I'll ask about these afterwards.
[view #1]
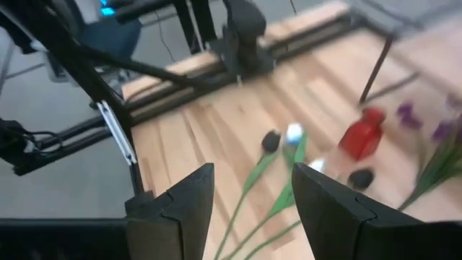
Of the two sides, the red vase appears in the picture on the right.
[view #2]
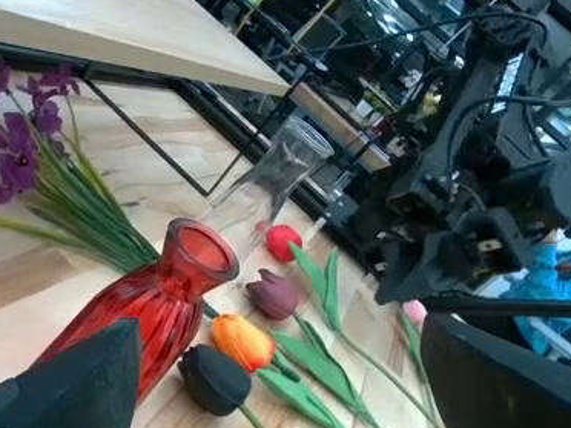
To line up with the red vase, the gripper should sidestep left.
